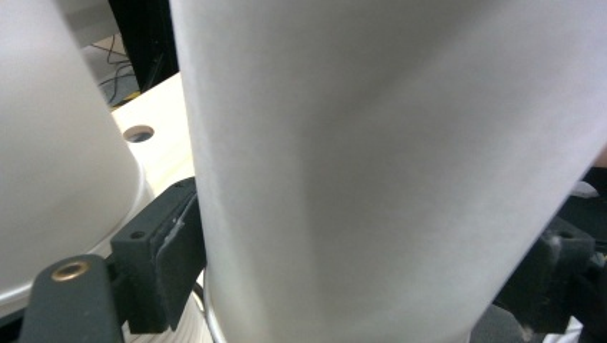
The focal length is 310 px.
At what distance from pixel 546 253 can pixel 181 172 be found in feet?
1.636

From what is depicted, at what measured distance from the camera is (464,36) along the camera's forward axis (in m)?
0.036

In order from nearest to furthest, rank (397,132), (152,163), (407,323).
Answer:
(397,132), (407,323), (152,163)

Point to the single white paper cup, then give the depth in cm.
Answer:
[372, 165], 4.3 cm

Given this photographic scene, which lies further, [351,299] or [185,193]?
[185,193]

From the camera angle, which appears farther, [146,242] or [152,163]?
[152,163]

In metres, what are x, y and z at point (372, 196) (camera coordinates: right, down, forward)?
(0.010, 0.004, 0.046)

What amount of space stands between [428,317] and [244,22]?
6.2cm

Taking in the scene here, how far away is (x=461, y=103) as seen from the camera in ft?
0.128

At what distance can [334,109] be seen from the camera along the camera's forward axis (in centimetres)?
4.0

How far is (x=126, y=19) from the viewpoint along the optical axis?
1077 millimetres

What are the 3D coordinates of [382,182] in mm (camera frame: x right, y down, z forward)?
(11, 1, 45)

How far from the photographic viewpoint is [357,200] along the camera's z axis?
0.046 m

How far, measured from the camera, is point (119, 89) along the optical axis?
1798 millimetres

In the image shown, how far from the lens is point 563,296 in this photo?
0.064m

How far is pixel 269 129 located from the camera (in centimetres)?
4.4
